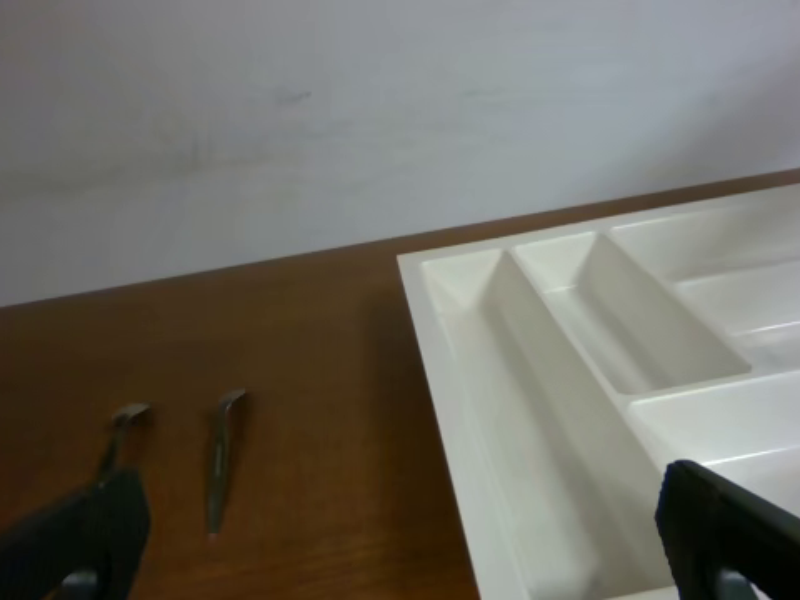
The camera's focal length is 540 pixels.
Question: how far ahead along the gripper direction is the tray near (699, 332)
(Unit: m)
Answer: Close to 0.215 m.

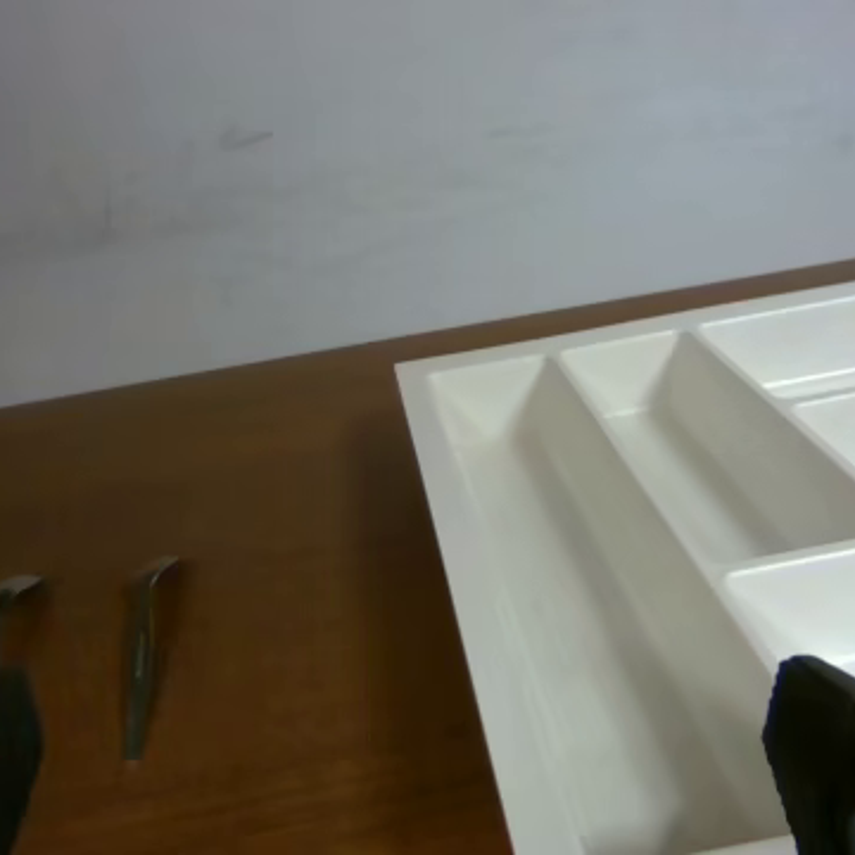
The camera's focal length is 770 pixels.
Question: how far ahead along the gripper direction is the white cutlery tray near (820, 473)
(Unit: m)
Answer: Close to 0.216 m.

